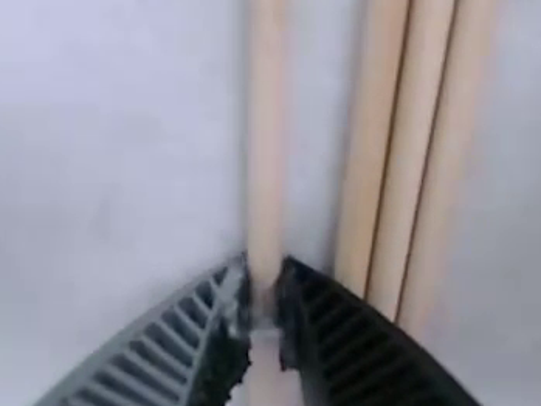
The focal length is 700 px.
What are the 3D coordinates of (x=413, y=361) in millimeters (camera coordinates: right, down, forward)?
(21, 23, 102)

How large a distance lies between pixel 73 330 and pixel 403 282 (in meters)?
0.067

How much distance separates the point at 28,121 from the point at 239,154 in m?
0.038

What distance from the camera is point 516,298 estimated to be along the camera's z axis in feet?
0.461

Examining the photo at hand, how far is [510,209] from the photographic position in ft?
0.431

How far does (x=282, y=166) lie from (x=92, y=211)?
1.47 inches

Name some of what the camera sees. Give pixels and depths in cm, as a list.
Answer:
- chopstick (270, 16): 11.2 cm

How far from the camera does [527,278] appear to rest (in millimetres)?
138

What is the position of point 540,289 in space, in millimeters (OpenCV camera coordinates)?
(54, 17, 139)

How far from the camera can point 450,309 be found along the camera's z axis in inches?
5.58

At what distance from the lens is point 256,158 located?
0.124 meters

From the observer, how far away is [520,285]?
0.457 ft

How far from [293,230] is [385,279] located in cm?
2.0

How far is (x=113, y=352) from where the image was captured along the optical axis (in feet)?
0.342

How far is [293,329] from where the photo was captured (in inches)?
4.69
